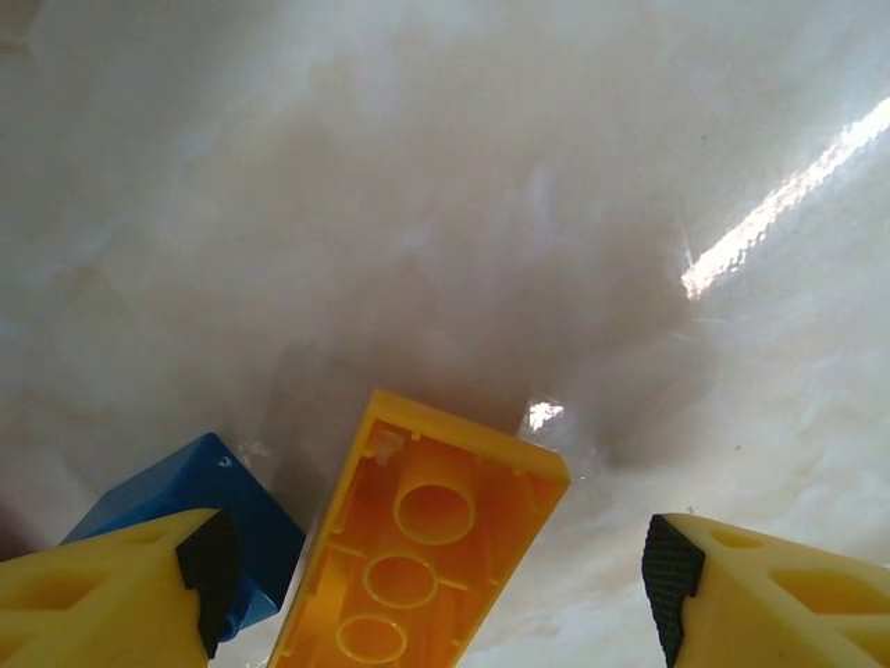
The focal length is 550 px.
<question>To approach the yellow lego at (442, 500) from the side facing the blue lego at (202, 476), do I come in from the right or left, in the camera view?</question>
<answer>Left</answer>
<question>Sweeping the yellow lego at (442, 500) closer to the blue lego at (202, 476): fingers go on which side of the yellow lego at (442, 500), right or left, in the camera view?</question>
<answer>Right</answer>
